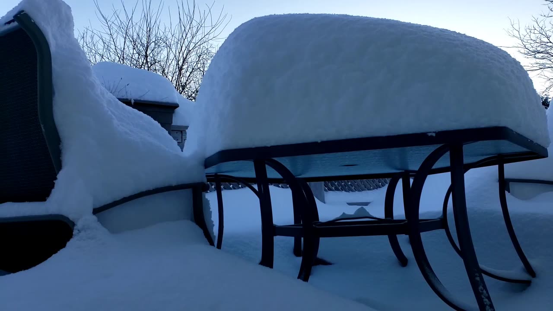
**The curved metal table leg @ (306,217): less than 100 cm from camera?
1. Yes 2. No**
2

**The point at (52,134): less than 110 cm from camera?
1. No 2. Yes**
1

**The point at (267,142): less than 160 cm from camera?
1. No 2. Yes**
1

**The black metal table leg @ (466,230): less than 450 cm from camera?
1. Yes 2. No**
1

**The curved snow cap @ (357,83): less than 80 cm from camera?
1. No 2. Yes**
1

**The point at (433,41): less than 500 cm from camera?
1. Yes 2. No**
1

